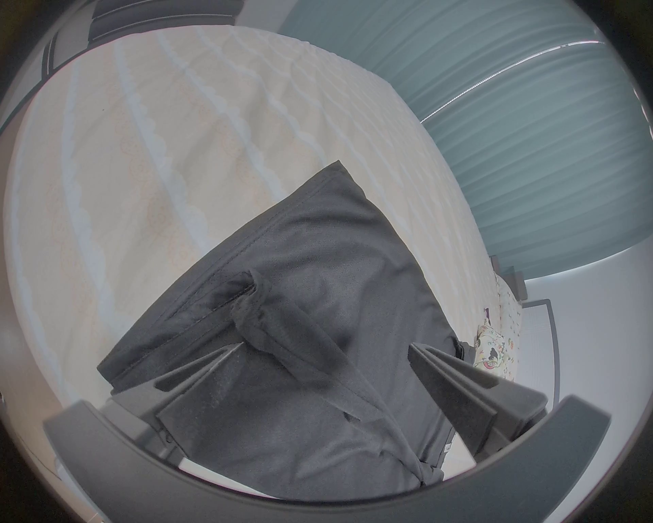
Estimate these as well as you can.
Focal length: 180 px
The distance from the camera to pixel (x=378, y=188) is 25 centimetres.
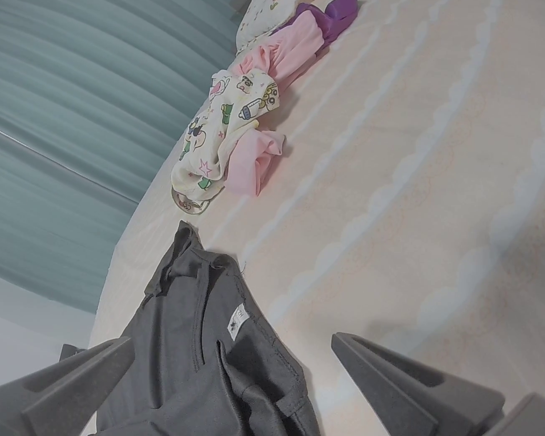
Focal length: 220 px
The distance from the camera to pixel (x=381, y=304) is 12 centimetres.
